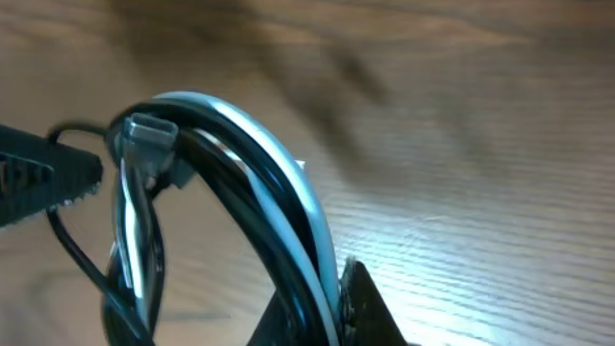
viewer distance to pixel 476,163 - 21.4 cm
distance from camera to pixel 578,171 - 19.4 cm
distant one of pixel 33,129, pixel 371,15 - pixel 33,129
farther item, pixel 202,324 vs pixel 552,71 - pixel 202,324
